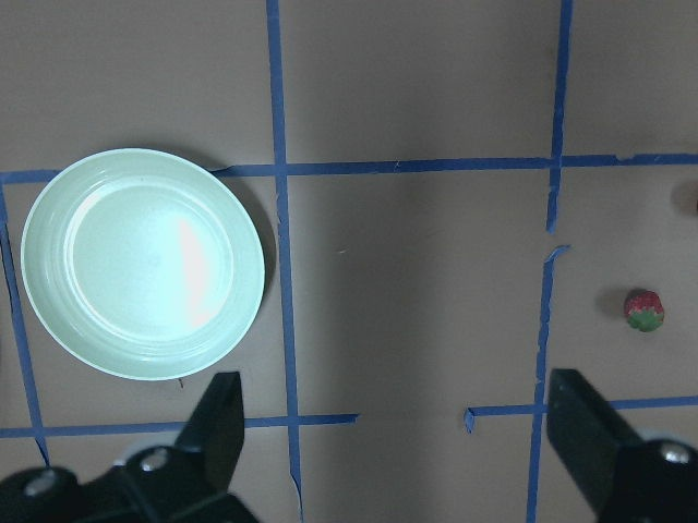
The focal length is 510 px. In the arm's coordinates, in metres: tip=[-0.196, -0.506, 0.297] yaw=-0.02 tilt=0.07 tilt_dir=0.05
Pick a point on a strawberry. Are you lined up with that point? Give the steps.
Strawberry: pixel (644, 309)
Spot straight below the gripper: (355, 236)
Offset right in the image ≈ 0.254 m
Offset up in the image ≈ -0.068 m
Image right, in the arm's axes = (cos(yaw), sin(yaw)) = (cos(-0.02), sin(-0.02)) = (1.000, -0.020)
Image up, in the arm's axes = (-sin(yaw), cos(yaw)) = (0.020, 1.000)
Move = offset right × image right + offset up × image up = 0.254 × (1.000, -0.020) + (-0.068) × (0.020, 1.000) = (0.253, -0.073) m
Target = tip + move = (-0.196, -0.506) + (0.253, -0.073) = (0.057, -0.579) m
Length of the move = √(0.253² + (-0.073)²) = 0.263 m
Lined up (within 0.02 m)? 0.263 ≥ 0.02, so no
